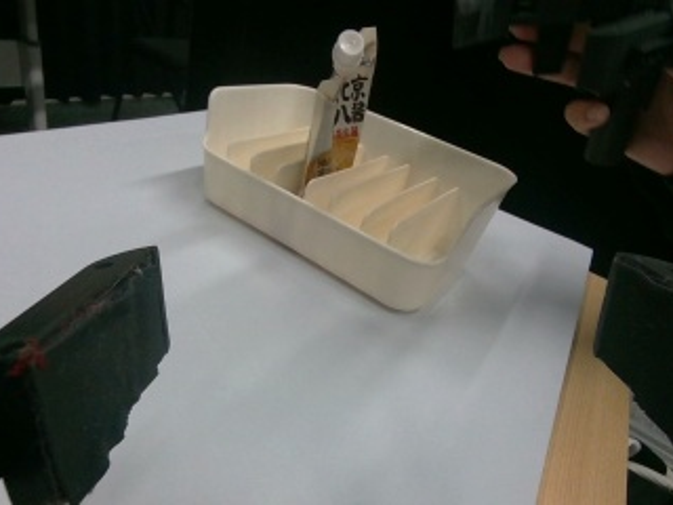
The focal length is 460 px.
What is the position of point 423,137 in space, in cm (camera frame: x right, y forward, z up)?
(7.7, 40.2, 10.1)

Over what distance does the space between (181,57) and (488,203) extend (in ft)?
5.28

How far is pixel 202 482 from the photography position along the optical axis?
0.19 metres

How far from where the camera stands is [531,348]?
1.091 feet

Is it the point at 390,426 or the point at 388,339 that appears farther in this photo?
the point at 388,339

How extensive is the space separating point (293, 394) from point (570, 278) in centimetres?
32.6

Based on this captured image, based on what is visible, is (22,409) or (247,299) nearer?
(22,409)

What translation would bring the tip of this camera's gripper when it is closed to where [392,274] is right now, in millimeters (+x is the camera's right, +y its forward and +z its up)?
(27, 193, -7)

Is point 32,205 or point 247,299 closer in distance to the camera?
point 247,299

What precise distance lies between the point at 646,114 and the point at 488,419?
21.3 cm

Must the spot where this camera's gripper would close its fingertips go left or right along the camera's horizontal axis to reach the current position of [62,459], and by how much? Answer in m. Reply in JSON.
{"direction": "left", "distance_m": 0.048}

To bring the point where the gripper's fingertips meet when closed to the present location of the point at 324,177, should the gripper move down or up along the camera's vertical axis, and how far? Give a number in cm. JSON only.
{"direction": "up", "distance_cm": 6.4}

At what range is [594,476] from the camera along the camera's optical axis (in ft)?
0.82

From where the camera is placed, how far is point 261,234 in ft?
1.23

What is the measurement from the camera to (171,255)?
32.3 centimetres

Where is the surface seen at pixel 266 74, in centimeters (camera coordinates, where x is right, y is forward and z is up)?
(-19.6, 126.8, 49.4)

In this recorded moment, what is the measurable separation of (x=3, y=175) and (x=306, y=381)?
11.67 inches

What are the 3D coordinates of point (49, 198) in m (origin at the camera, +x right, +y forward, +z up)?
(-0.218, 0.346, 0.041)

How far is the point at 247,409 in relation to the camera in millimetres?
230

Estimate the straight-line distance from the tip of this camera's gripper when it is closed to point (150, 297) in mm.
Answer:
54

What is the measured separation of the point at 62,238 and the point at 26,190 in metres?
0.08

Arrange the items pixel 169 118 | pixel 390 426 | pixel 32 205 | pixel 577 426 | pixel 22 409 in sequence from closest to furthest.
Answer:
pixel 22 409
pixel 390 426
pixel 577 426
pixel 32 205
pixel 169 118

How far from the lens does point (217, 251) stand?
341 mm

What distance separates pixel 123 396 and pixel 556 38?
28.8 centimetres

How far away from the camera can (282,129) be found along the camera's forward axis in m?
0.45

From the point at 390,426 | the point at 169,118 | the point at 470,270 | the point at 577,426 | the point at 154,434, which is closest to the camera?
the point at 154,434

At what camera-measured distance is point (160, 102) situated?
97.08 inches
